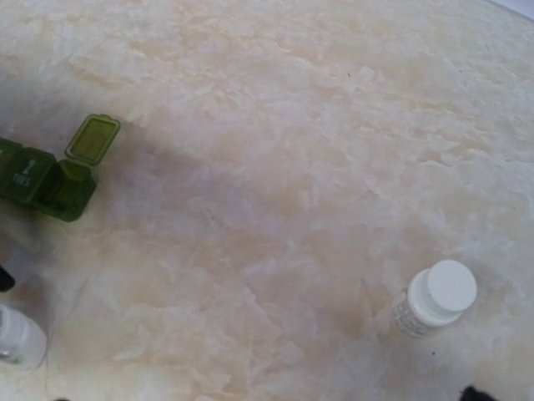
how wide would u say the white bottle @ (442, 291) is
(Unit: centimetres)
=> Approx. 3.2 centimeters.
